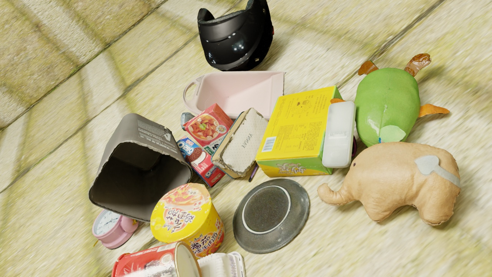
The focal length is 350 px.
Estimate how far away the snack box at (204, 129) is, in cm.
93.4
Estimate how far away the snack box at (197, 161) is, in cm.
95.9
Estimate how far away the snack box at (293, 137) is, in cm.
80.3
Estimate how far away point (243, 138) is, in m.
0.839
